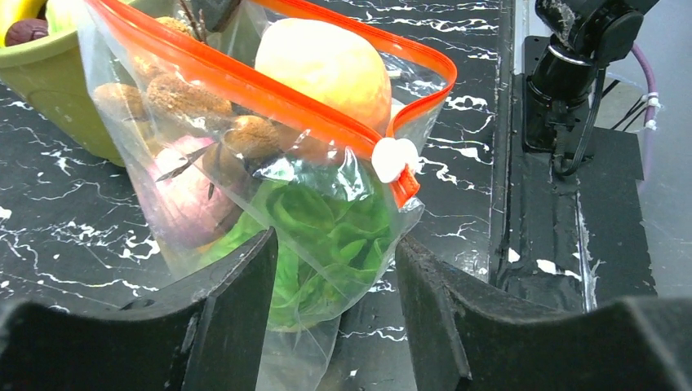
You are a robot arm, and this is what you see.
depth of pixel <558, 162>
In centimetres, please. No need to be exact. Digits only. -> 36
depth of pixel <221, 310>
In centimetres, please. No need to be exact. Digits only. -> 8
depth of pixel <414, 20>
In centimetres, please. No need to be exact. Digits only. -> 52
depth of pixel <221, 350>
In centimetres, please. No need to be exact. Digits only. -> 9
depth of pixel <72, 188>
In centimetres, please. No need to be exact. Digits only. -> 40
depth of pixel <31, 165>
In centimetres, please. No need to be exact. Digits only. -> 42
